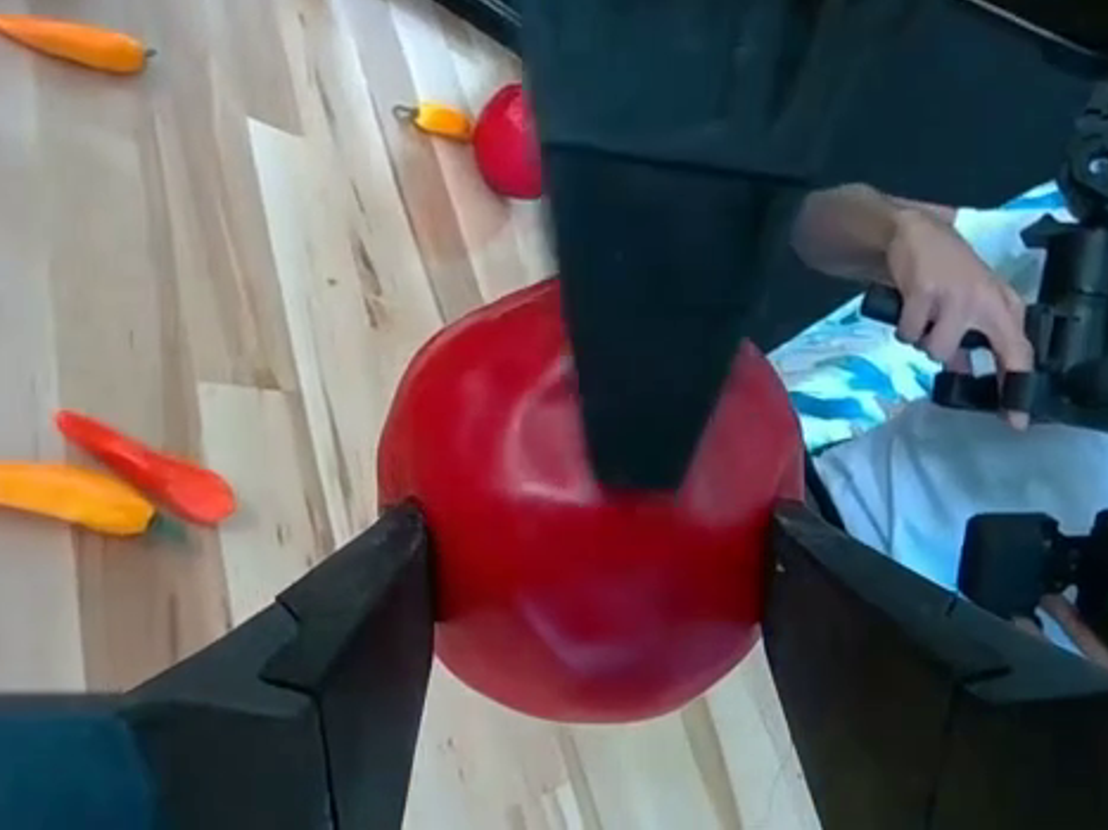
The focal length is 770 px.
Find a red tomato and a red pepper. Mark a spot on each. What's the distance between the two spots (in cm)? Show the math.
Red tomato: at (599, 584), depth ≈ 9.5 cm
Red pepper: at (186, 487), depth ≈ 23.7 cm
Difference across the image ≈ 11.4 cm
Depth difference = 23.7 - 9.5 = 14.2 cm
Straight-line distance = √(difference across the image² + depth difference²) = √(11.4² + 14.2²) = 18.2 cm
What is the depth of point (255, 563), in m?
0.251
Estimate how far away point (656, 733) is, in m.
0.361
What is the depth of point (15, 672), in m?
0.189
